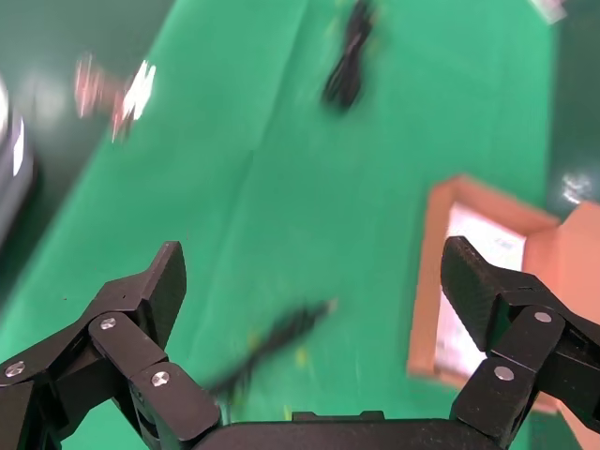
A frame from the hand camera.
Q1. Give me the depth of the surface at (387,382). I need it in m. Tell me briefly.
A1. I'd say 0.478 metres.

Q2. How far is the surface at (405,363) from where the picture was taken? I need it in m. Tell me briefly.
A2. About 0.495 metres.

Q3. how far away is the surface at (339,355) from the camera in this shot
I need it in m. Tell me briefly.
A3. Roughly 0.469 metres.

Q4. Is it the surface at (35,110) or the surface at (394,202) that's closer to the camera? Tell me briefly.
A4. That's the surface at (35,110).

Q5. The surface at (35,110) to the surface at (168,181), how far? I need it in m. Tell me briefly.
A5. 0.161 metres or so.

